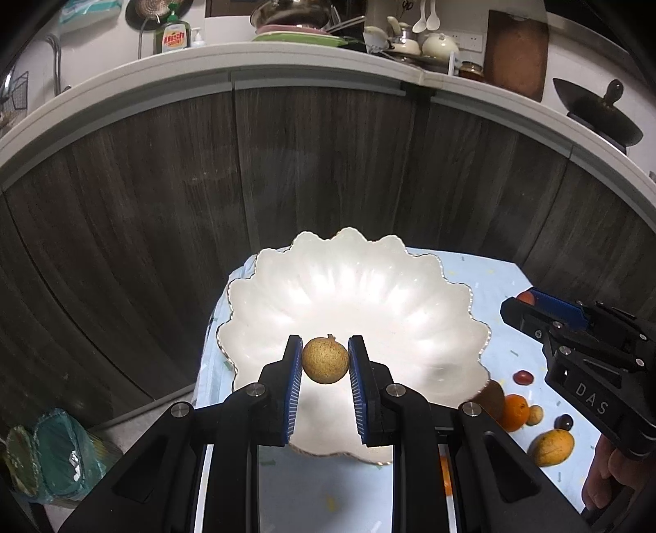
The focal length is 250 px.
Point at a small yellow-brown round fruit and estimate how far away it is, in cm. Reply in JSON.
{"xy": [324, 358], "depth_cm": 11.1}
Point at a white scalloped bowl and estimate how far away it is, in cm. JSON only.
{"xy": [345, 285], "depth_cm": 34.7}
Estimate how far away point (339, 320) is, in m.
0.32
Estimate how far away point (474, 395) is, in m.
0.19
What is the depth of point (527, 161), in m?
0.34
